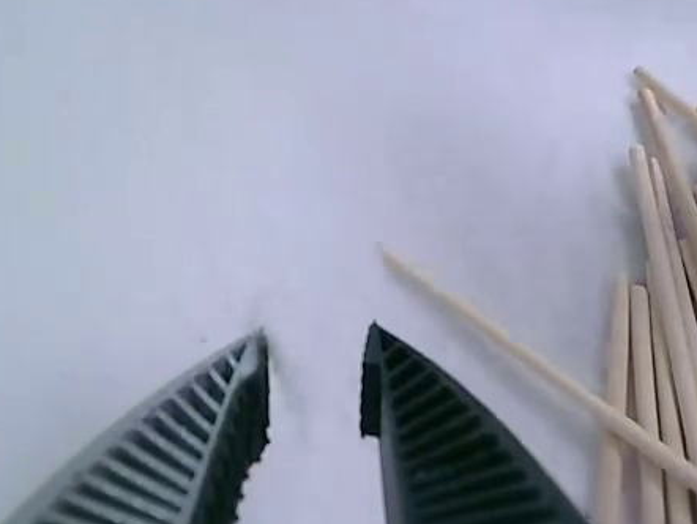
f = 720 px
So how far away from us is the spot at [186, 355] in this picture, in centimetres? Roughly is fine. 24
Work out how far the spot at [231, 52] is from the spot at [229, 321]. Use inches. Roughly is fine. 5
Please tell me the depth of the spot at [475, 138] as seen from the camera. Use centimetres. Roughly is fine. 26
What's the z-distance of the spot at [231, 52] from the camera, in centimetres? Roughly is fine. 30
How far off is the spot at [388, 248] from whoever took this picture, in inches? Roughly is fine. 10
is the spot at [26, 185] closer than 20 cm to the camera No.
